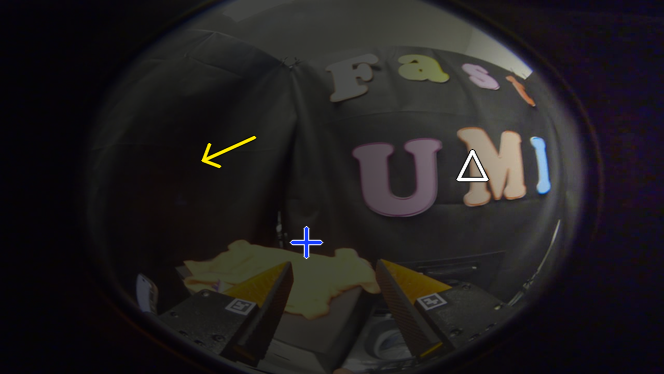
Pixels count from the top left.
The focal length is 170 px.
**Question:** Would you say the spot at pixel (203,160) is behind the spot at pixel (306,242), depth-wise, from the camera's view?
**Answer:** nope

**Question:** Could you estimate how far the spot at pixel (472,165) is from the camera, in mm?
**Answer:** 418 mm

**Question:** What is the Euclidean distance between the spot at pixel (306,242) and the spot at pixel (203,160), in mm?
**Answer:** 530 mm

